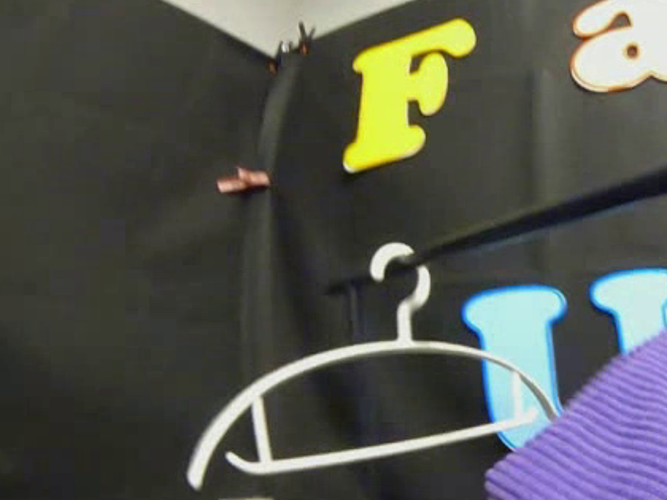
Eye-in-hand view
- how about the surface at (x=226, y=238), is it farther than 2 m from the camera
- no
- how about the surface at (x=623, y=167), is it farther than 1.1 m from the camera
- no
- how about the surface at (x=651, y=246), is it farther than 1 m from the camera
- no
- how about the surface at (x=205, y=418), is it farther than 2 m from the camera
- no
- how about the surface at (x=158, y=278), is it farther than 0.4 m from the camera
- yes
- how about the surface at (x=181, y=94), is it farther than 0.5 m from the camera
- yes
